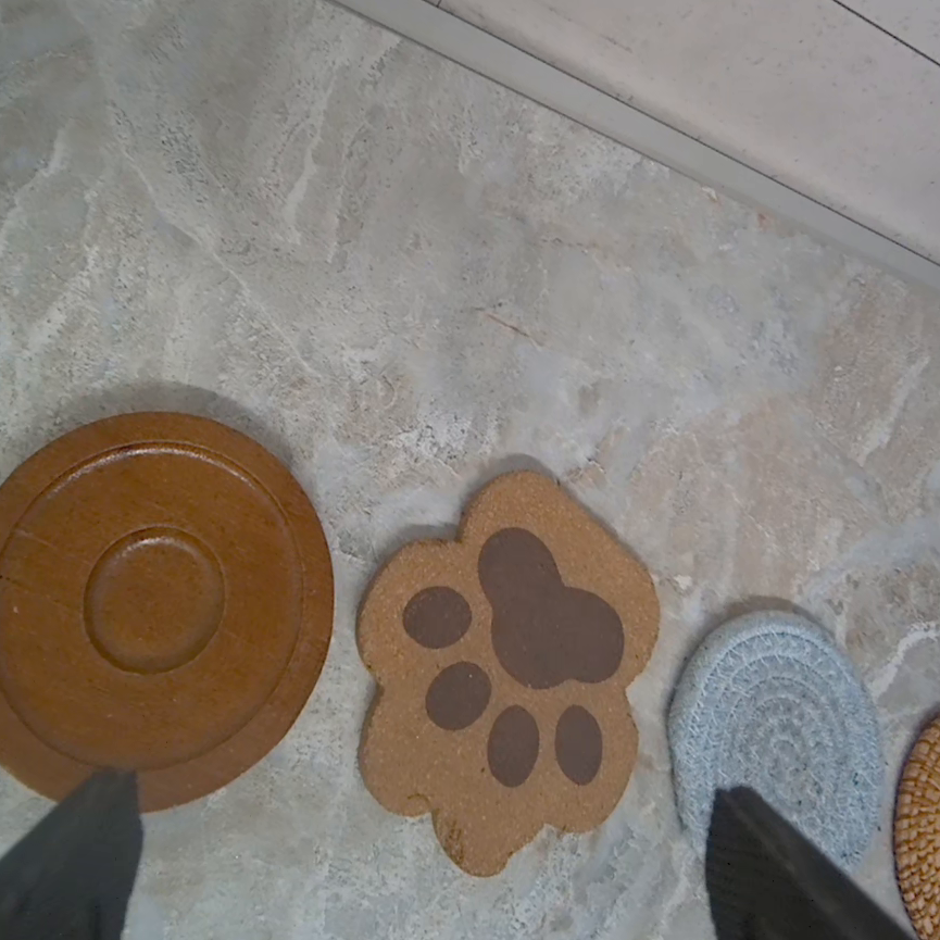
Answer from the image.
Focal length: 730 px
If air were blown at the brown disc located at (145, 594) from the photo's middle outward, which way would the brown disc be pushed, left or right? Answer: left
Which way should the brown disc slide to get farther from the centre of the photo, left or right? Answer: left
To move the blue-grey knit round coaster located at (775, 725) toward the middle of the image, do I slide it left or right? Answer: left
